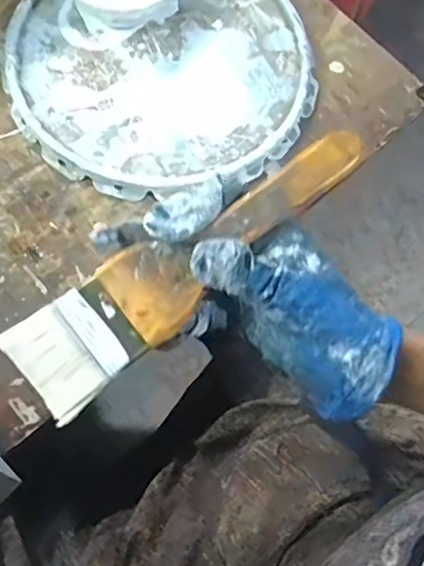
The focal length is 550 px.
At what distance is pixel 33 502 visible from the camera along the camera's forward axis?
54.6 cm

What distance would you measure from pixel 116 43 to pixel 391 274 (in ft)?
2.652

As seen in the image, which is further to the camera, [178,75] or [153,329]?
[178,75]

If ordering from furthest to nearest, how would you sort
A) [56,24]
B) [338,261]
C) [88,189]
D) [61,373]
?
1. [338,261]
2. [56,24]
3. [88,189]
4. [61,373]

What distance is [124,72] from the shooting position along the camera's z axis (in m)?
0.548

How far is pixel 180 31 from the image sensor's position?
1.863 feet

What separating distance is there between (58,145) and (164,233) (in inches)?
10.76

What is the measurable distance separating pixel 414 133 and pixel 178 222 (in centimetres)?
108.1

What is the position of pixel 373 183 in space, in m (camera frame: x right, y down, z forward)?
(0.349, -0.216, 1.208)

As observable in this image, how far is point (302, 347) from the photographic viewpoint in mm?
292

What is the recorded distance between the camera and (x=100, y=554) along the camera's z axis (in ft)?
1.469

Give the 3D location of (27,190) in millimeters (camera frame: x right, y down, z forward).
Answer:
(-170, -85, 499)

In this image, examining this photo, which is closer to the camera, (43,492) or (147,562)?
(147,562)

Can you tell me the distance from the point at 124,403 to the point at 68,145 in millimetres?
609

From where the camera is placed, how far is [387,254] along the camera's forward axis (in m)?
1.180

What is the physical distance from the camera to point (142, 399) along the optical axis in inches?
39.51

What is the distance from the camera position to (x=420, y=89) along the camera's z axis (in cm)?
58.2

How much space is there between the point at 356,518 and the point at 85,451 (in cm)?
31.4

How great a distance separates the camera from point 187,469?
0.517m

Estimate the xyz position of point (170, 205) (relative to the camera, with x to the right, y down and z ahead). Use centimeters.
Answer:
(-2.1, -3.9, 28.1)

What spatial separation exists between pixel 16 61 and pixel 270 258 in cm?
38.3

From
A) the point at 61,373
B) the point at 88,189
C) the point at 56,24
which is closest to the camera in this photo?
the point at 61,373

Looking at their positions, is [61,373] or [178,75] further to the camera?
[178,75]
